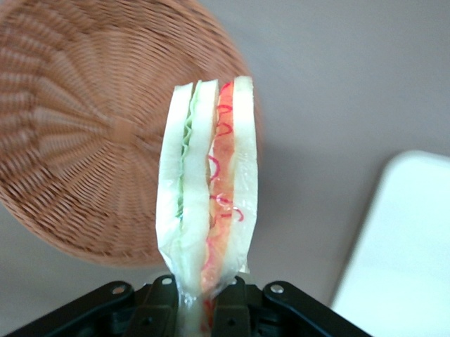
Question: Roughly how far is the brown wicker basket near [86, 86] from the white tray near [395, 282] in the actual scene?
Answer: 45.3 cm.

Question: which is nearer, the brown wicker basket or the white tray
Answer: The brown wicker basket.

